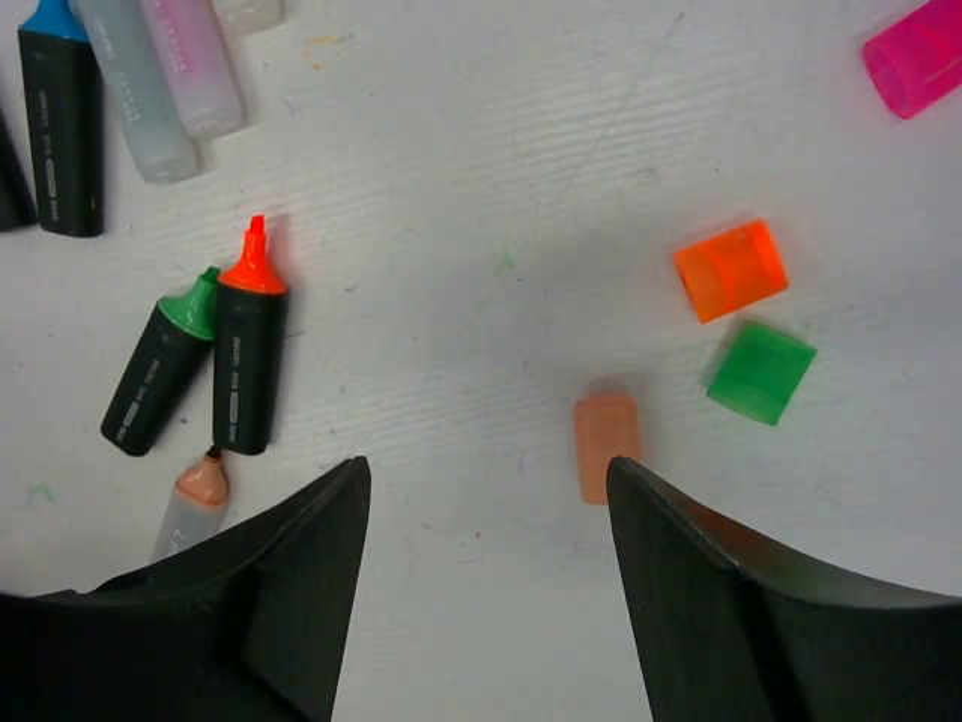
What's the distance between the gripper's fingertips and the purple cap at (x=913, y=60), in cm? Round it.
17 centimeters

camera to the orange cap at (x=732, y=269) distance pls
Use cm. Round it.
20 centimeters

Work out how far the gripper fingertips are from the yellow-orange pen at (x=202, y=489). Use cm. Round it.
17 centimeters

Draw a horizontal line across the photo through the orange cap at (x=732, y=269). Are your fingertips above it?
no

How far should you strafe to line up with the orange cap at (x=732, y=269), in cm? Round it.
8 centimeters to the right

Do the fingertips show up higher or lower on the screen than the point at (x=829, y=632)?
higher

